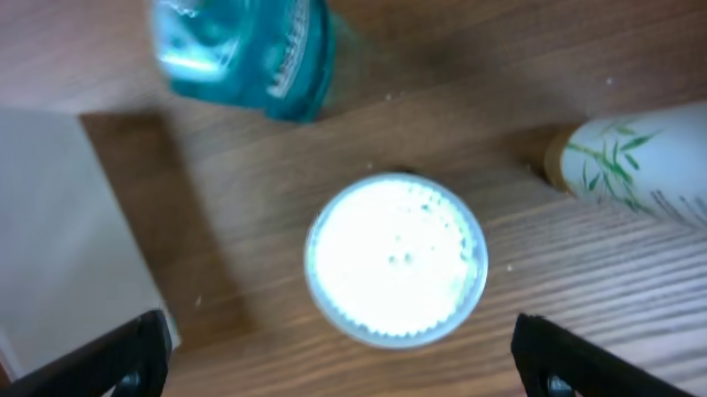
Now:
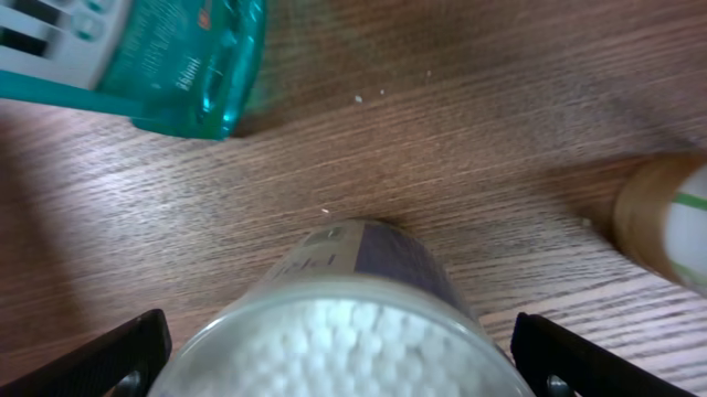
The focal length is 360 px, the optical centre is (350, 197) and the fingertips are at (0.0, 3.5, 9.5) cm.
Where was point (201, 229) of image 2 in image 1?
[290, 181]
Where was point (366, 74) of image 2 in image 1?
[392, 82]
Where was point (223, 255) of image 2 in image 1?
[306, 196]
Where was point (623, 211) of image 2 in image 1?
[547, 157]
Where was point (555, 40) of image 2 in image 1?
[504, 59]
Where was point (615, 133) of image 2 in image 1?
[543, 113]
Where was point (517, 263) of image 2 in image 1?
[486, 194]
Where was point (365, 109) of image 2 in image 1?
[392, 103]
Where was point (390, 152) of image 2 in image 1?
[407, 129]
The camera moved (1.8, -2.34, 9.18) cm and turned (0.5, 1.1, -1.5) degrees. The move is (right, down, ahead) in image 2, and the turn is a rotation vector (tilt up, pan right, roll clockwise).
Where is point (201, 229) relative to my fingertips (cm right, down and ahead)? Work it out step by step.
Match in image 1: (290, 181)
Lens distortion: small
With the camera's turn undone = (290, 181) rotated by (-0.5, -1.1, 1.5) degrees = (283, 182)
Parallax in x = 283 - 201 = 82 px
Pixels from centre = 283 - 350 = -67 px
Depth = (focal length * move right - pixels from centre * move ahead) / parallax = (360 * 1.8 - (-67) * 9.18) / 82 = (648 - (-615.06)) / 82 = 1263.06 / 82 = 15.4 cm
Right of the camera = (x - centre x) * depth / focal length = (201 - 350) * 15.4 / 360 = -6.4 cm
Down from the camera = (y - centre y) * depth / focal length = (229 - 197) * 15.4 / 360 = 1.4 cm
From the fingertips = (right, down, depth) - fingertips = (-6.4, 1.4, 15.4) - (0.0, 3.5, 9.5) = (-6.4, -2.1, 5.9) cm
Would the fingertips close on that exact spot? no
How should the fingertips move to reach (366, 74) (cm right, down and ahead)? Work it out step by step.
Match in image 1: (392, 82)
Lens distortion: small
With the camera's turn undone = (392, 82) rotated by (-0.5, -1.1, 1.5) degrees = (388, 87)
Parallax in x = 388 - 366 = 22 px
Pixels from centre = 388 - 350 = 38 px
Depth = (focal length * move right - pixels from centre * move ahead) / parallax = (360 * 1.8 - 38 * 9.18) / 22 = (648 - 348.84) / 22 = 299.16 / 22 = 13.6 cm
Right of the camera = (x - centre x) * depth / focal length = (366 - 350) * 13.6 / 360 = 0.6 cm
Down from the camera = (y - centre y) * depth / focal length = (74 - 197) * 13.6 / 360 = -4.6 cm
From the fingertips = (right, down, depth) - fingertips = (0.6, -4.6, 13.6) - (0.0, 3.5, 9.5) = (0.6, -8.1, 4.1) cm
Would the fingertips close on that exact spot? no
